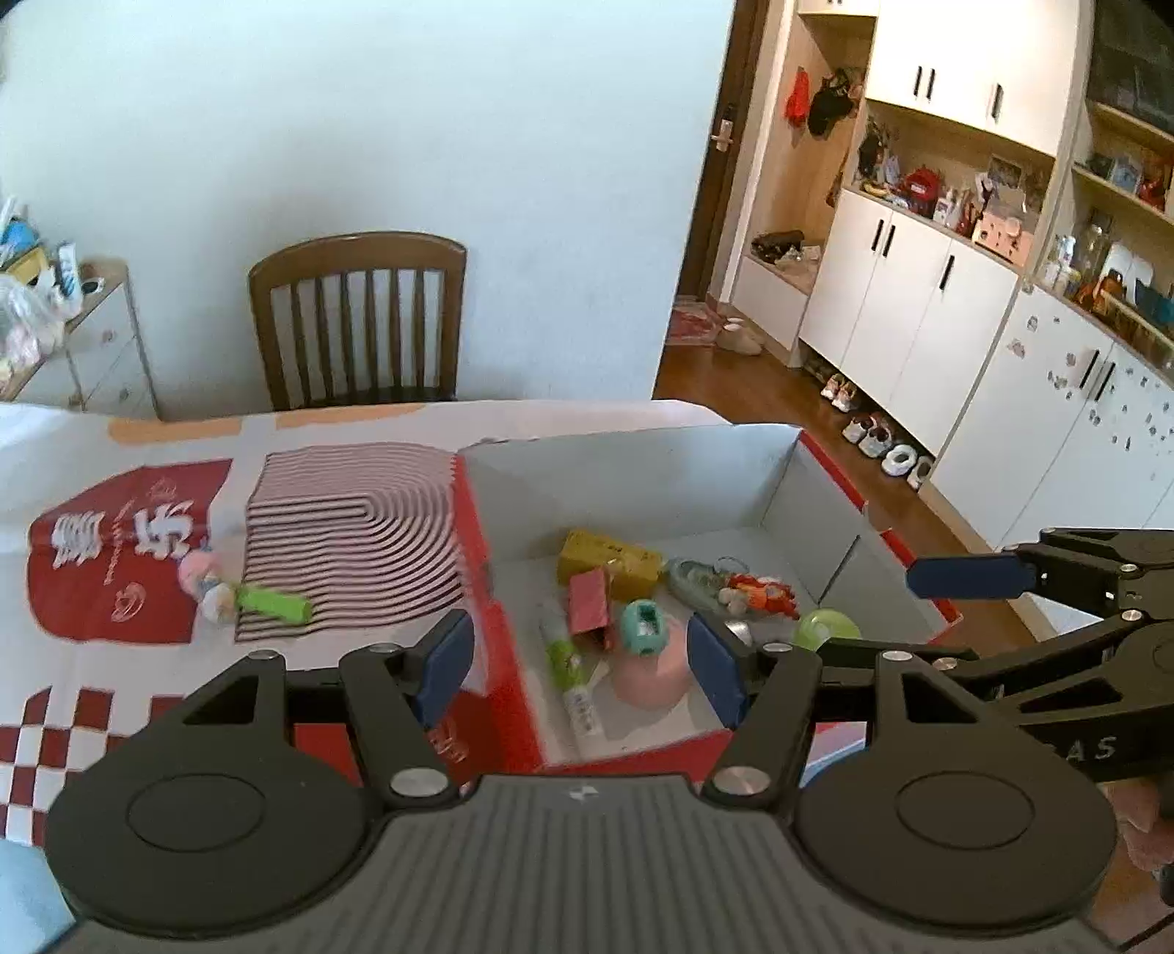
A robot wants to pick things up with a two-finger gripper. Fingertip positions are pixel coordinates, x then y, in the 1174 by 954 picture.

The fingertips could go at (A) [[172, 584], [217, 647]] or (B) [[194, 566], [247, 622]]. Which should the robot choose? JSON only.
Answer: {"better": "B", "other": "slips"}

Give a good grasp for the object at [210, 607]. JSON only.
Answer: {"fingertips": [[190, 643], [237, 553]]}

